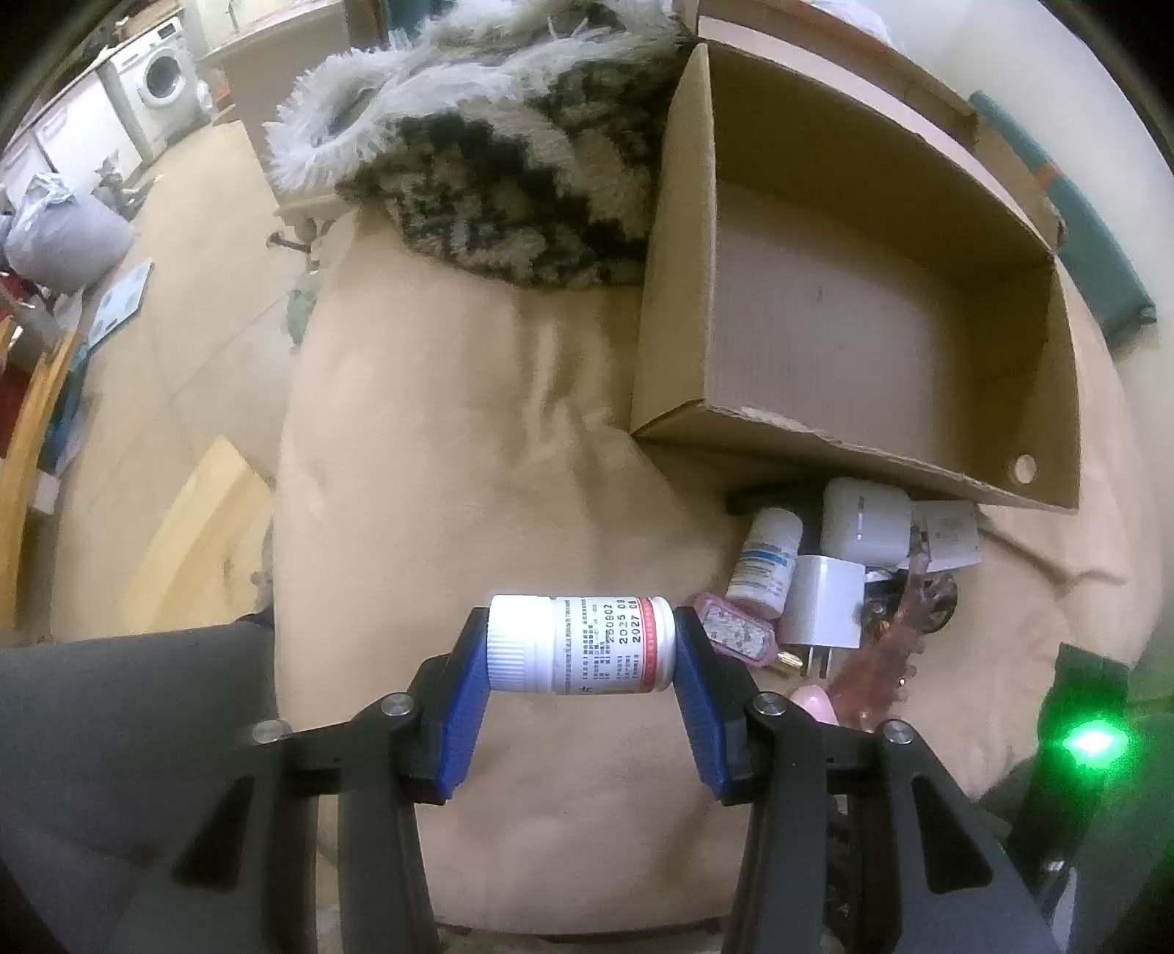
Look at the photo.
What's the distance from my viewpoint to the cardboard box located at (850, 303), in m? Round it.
0.23 meters

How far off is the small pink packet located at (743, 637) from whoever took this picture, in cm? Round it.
18 centimeters

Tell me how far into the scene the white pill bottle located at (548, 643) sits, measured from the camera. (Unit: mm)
103 millimeters

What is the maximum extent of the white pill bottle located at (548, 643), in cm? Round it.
5 centimeters

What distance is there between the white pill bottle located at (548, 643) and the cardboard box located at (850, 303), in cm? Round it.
27 centimeters

